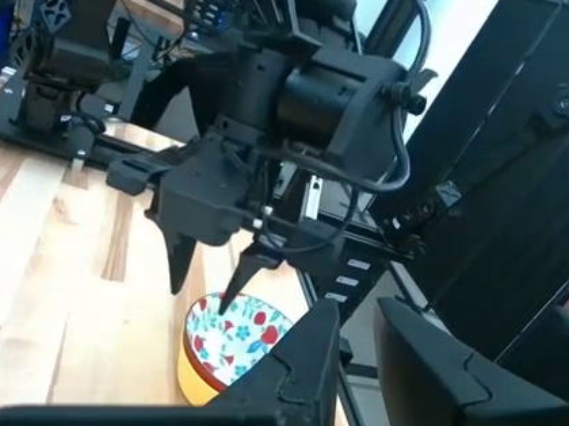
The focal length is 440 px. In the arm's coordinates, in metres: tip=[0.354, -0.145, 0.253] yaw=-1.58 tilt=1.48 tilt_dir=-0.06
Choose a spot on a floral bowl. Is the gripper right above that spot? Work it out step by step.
Floral bowl: pixel (228, 340)
Going straight down, the gripper lands: below the image
Error right in the image ≈ 0.001 m
Error up in the image ≈ 0.259 m
Image right, in the arm's axes = (cos(yaw), sin(yaw)) = (cos(-1.58), sin(-1.58)) = (-0.009, -1.000)
Image up, in the arm's axes = (-sin(yaw), cos(yaw)) = (1.000, -0.009)
Move = error right × image right + error up × image up = 0.001 × (-0.009, -1.000) + 0.259 × (1.000, -0.009) = (0.259, -0.003) m
Goal = tip + move = (0.354, -0.145) + (0.259, -0.003) = (0.613, -0.148) m
Length of the move = √(0.259² + (-0.003)²) = 0.259 m
Lined up (within 0.02 m)? 0.259 ≥ 0.02, so no
